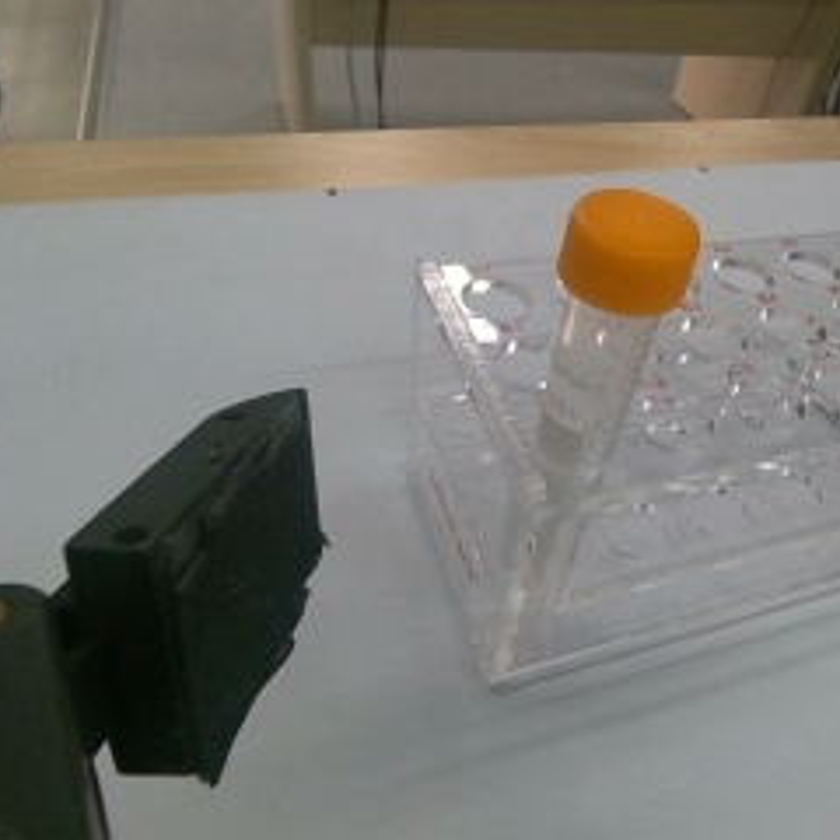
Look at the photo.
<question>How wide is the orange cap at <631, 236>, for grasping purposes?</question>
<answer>around 20mm</answer>
